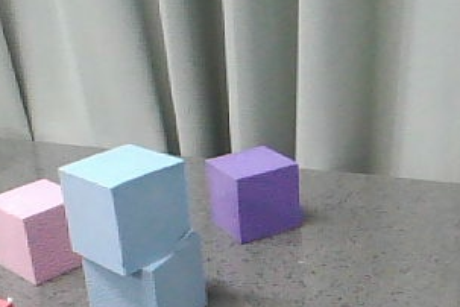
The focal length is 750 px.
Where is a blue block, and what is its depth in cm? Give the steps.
Pixel: (126, 205)
Endpoints: (67, 219), (185, 199)
Size in pixels = sqrt((185 - 67)^2 + (219 - 199)^2) = 120 px
True size: about 8.0 cm
Depth = focal length * true size / size in pixels = 750 * 8.0 / 120 = 50.0 cm
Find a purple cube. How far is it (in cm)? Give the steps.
Pixel: (255, 183)
Endpoints: (211, 204), (298, 183)
Size in pixels = sqrt((298 - 211)^2 + (204 - 183)^2) = 89 px
True size: about 7.9 cm
Depth = focal length * true size / size in pixels = 750 * 7.9 / 89 = 66.6 cm
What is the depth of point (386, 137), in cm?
76.1
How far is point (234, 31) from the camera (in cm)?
77.1
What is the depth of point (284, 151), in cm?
83.7
